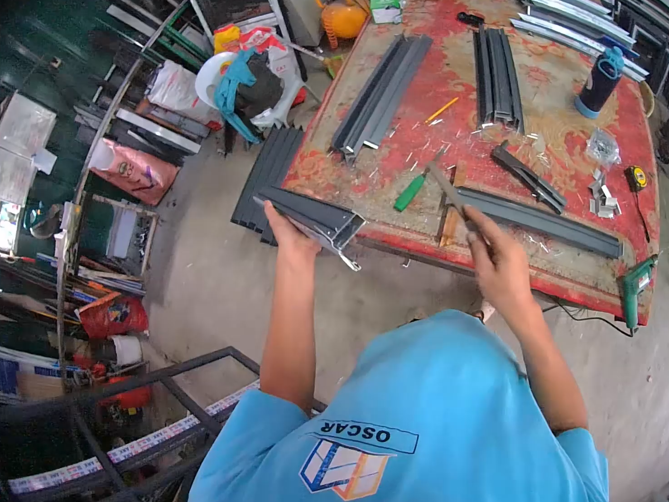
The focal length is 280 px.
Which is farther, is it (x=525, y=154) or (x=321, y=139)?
(x=321, y=139)

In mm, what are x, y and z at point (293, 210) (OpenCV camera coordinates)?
(-65, -63, 436)

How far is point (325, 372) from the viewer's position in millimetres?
1284

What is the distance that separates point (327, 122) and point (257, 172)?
0.493 meters

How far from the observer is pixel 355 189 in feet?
2.498

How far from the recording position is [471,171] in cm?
66.5

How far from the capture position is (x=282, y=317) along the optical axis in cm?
40.0

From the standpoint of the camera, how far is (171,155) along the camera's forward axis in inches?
83.64

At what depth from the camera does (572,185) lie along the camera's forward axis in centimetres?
54.2

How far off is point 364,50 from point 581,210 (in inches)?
35.63

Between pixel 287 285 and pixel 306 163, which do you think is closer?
pixel 287 285

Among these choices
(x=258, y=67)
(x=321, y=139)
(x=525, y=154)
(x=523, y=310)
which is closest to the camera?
(x=523, y=310)

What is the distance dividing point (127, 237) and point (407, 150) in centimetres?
288.5

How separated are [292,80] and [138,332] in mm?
2415

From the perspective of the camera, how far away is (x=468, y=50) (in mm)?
721

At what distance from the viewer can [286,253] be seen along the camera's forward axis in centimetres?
41.6

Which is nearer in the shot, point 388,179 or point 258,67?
point 388,179

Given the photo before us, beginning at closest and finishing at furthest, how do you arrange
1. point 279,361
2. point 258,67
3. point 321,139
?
point 279,361
point 321,139
point 258,67

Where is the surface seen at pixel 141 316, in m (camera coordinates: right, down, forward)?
(-1.793, 0.605, 2.066)

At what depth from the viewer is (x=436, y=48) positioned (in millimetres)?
759

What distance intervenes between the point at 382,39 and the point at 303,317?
1041mm

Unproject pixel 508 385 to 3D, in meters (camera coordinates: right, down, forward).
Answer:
(0.210, 0.167, 0.262)

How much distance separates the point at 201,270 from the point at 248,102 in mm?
1191
